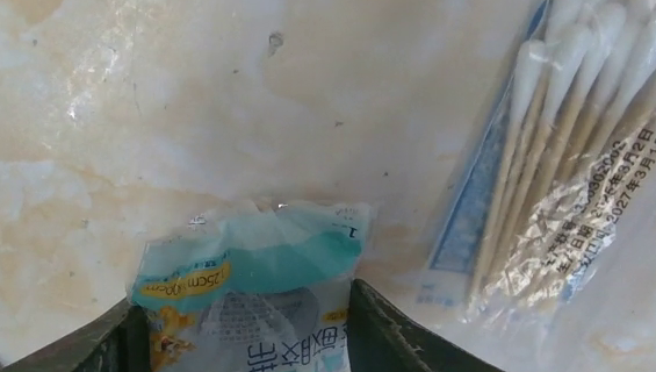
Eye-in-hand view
<question>From the camera's point of view, which is nearer: the point at (23, 306) or the point at (265, 223)?</question>
<answer>point at (265, 223)</answer>
<question>Range to the point at (14, 326)? Measure in meters. Number only.</question>
<answer>0.144</answer>
<question>what's the gap in depth from the point at (34, 174) to the point at (576, 212)
Measure in meters. Number only.</question>
<answer>0.021</answer>
<question>What is the true 3D distance from the point at (471, 158) to the point at (576, 212)? Measure in meters. Number only.</question>
<answer>0.036</answer>
<question>How far into the scene is the point at (377, 54), counting from the camera? Measure in meters. Number only.</question>
<answer>0.127</answer>
<question>Distance between the point at (23, 306) and the point at (34, 174) please
Measure in meters. Number only.</question>
<answer>0.044</answer>
